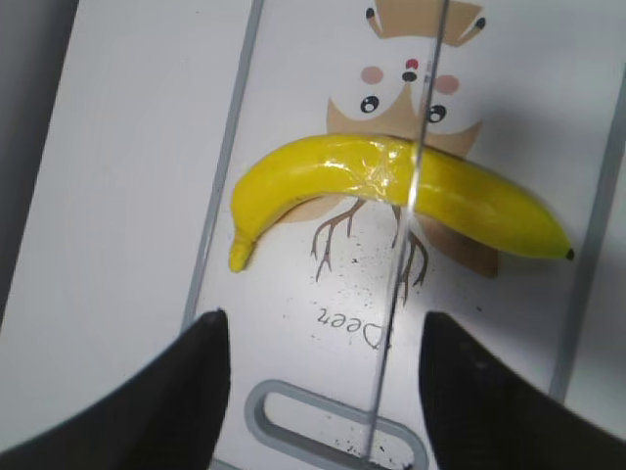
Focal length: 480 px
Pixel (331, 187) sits 26 cm from the camera.
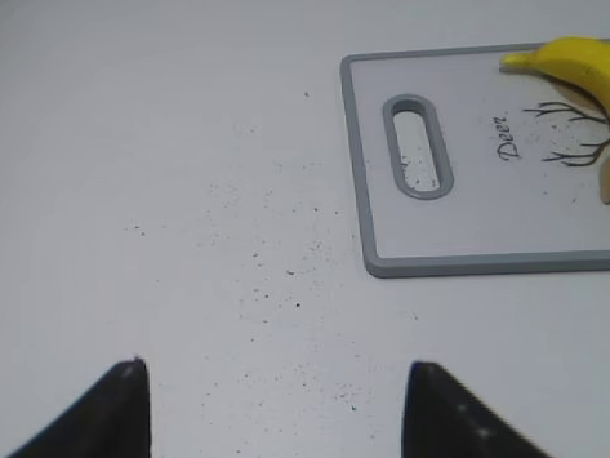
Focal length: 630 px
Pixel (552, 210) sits 43 cm from the camera.
